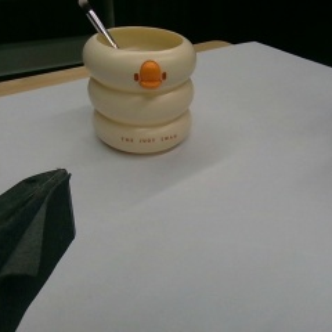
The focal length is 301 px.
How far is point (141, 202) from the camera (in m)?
0.245
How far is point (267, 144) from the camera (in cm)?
33.0
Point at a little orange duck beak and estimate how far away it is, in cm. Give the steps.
Location: (149, 74)
Edge pixels: (144, 88), (157, 63)
Apparent span = √((157 − 144)² + (88 − 63)²) = 28 px
Real span ≈ 2.2 cm
Distance from the camera = focal length × real span ÷ apparent span = 301 × 2.2 ÷ 28 = 23.7 cm
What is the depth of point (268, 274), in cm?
20.0
